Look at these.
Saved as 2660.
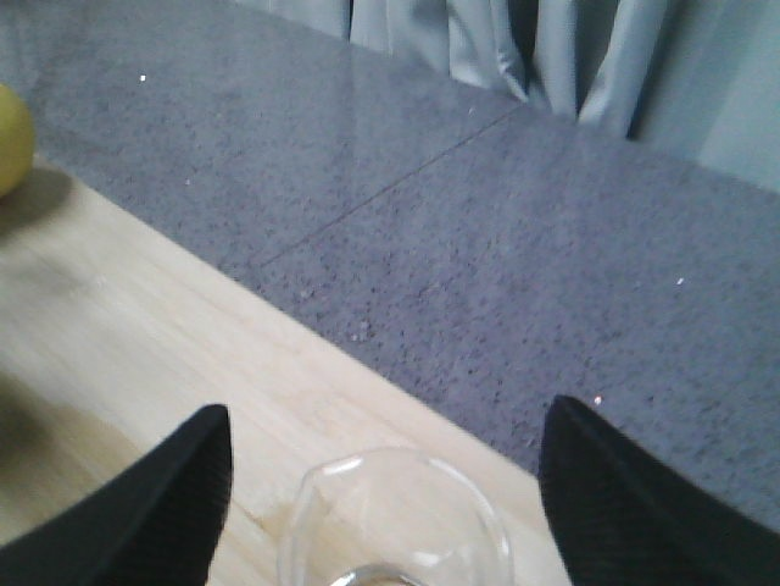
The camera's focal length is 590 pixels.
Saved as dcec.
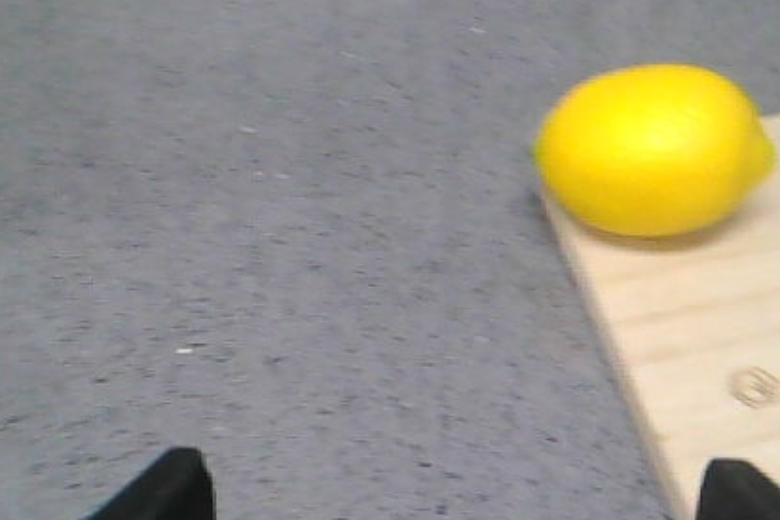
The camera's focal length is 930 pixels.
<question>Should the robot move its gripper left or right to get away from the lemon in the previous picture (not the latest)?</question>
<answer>right</answer>
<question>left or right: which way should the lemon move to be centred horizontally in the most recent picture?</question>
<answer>left</answer>
